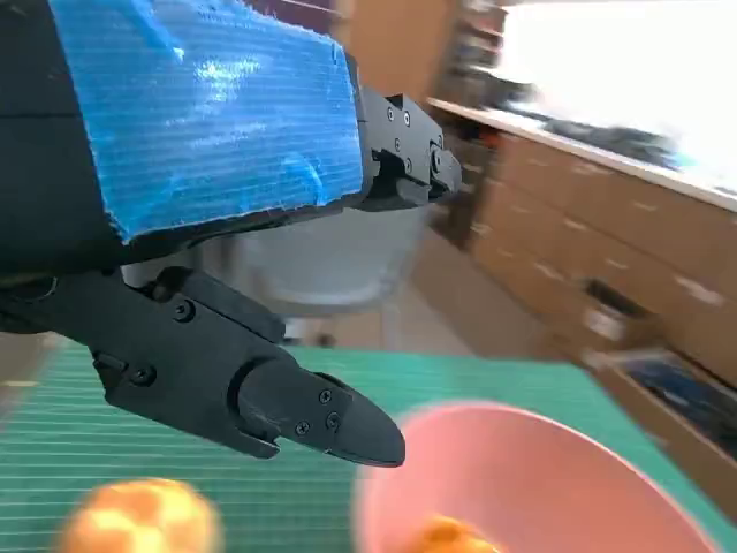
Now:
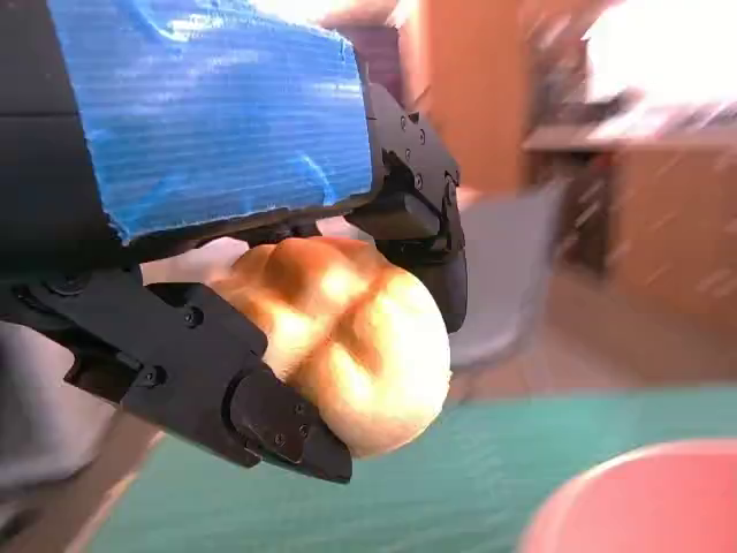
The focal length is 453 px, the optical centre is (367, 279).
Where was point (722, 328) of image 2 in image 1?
[543, 302]
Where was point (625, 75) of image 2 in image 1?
[531, 61]
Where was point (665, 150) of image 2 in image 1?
[543, 142]
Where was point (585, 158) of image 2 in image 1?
[478, 126]
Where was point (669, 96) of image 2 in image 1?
[559, 93]
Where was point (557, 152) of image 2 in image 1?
[458, 115]
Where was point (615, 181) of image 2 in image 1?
[498, 157]
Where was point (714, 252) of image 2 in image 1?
[554, 240]
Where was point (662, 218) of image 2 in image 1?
[526, 201]
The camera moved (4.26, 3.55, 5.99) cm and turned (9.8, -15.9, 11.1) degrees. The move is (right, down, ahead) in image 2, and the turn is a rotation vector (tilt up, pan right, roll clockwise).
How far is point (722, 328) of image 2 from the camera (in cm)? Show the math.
Same point in image 1: (543, 302)
Lens distortion: small
Without the rotation = (543, 302) rotated by (-9.8, 15.9, -11.1) degrees = (725, 337)
Shift in y = 337 - 328 = 9 px, too small to triangulate
Depth: about 175.3 cm
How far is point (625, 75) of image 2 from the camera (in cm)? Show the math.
Same point in image 1: (531, 61)
Lens distortion: small
Without the rotation = (531, 61) rotated by (-9.8, 15.9, -11.1) degrees = (629, 87)
Shift in y = 87 - 75 = 12 px
Pixels from centre = 87 - 279 = -192 px
Depth = (focal length * move down - pixels from centre * move ahead) / shift = (453 * 3.55 - (-192) * 5.99) / 12 = (1608.15 - (-1150.08)) / 12 = 2758.23 / 12 = 229.9 cm
